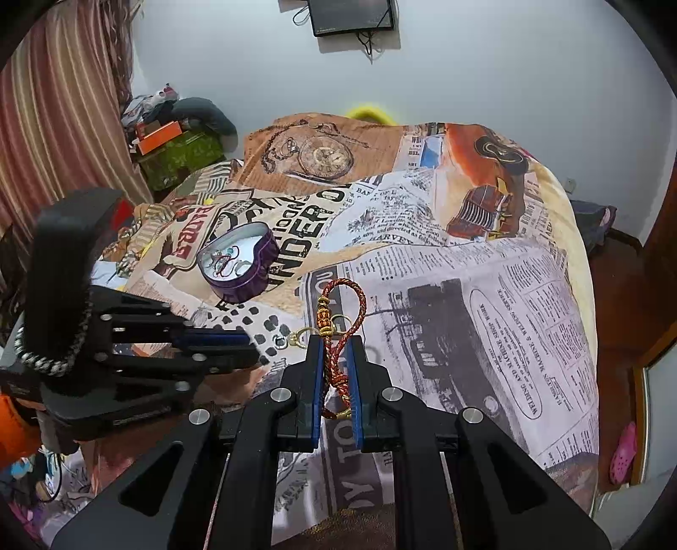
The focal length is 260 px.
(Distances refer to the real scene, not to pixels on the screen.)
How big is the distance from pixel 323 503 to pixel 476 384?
13.3 cm

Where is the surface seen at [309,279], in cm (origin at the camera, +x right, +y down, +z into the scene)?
(-1.9, 0.0, 23.7)

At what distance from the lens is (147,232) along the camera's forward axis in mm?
765

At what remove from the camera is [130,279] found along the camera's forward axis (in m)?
0.377

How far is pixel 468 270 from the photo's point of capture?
0.228m

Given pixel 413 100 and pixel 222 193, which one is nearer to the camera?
pixel 222 193

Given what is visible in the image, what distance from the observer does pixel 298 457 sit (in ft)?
0.403

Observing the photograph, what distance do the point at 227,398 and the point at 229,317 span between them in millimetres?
77

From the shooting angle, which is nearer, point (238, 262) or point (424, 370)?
point (424, 370)

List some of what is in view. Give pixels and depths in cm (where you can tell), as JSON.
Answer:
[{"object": "blanket", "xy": [444, 271], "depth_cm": 22.9}, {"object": "red-and-gold braided bracelet", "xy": [343, 309]}, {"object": "curtain", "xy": [55, 123]}, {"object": "pink shoe", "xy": [624, 453]}]

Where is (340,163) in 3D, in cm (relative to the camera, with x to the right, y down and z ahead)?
(2.5, -26.8, 56.2)

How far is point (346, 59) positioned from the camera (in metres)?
0.972

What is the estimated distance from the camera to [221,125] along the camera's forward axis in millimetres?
1371

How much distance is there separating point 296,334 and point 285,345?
0.012 meters

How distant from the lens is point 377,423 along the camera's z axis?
0.228 feet

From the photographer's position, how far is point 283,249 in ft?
1.057

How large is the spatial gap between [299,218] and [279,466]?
0.963 feet

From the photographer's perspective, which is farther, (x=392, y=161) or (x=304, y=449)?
(x=392, y=161)
